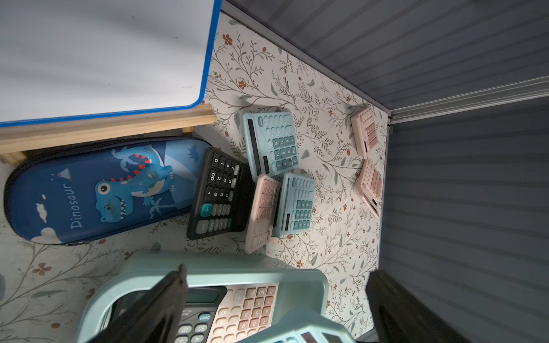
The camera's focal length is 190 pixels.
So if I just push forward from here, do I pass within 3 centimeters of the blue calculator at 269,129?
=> Yes.
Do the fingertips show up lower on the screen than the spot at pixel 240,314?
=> No.
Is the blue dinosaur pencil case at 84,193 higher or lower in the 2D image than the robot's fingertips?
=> Higher.
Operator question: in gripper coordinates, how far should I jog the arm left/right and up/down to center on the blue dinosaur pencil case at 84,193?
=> 21.9 centimeters to the left / 3.4 centimeters down.
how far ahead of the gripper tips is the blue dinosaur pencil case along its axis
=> About 12.6 centimeters.
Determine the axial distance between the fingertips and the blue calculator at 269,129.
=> About 31.1 centimeters.
